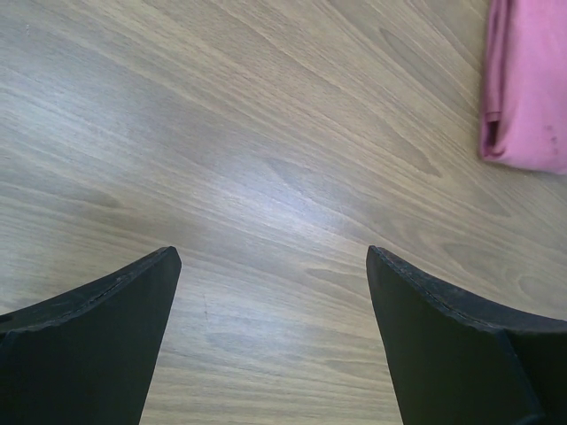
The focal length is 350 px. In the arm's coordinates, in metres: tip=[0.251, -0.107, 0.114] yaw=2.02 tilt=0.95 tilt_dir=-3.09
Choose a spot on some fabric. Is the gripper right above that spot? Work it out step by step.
Fabric: pixel (524, 105)
Spot straight below the gripper: (205, 235)
Offset right in the image ≈ 0.334 m
Offset up in the image ≈ 0.124 m
Image right, in the arm's axes = (cos(yaw), sin(yaw)) = (cos(2.02), sin(2.02)) = (-0.434, 0.901)
Image up, in the arm's axes = (-sin(yaw), cos(yaw)) = (-0.901, -0.434)
Move = offset right × image right + offset up × image up = 0.334 × (-0.434, 0.901) + 0.124 × (-0.901, -0.434) = (-0.257, 0.247) m
New position = tip + move = (0.251, -0.107) + (-0.257, 0.247) = (-0.006, 0.140) m
Distance to move = √((-0.257)² + 0.247²) = 0.356 m
Lined up (within 0.02 m)? 0.356 ≥ 0.02, so no
